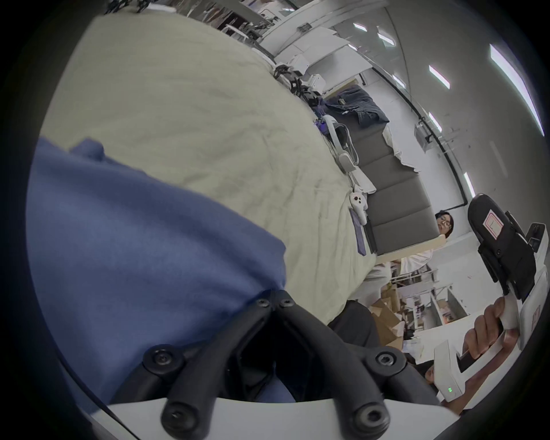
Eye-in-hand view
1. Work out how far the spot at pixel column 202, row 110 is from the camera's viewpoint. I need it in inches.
6.5 in
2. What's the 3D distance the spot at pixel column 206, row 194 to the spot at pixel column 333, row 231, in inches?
10.7 in
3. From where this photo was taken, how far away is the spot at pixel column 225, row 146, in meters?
0.176 m
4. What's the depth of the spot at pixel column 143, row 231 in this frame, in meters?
0.078 m
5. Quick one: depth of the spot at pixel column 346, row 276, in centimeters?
31.8 cm
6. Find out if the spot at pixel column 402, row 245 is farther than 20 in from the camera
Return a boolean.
true
